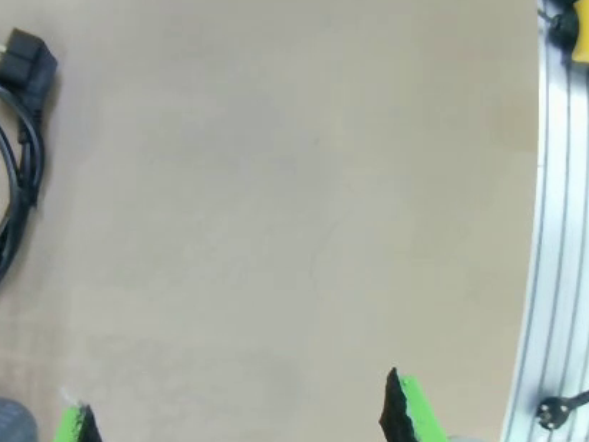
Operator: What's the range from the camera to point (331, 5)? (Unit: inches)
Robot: Around 12.5 inches.
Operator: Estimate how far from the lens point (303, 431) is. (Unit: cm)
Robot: It's about 30.6 centimetres away.
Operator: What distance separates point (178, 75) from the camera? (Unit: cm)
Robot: Point (178, 75) sits about 30.2 centimetres away.
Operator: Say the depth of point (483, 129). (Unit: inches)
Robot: It's roughly 13.0 inches from the lens.
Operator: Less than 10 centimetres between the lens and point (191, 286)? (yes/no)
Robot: no
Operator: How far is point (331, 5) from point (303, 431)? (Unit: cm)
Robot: The distance is about 27.1 centimetres.
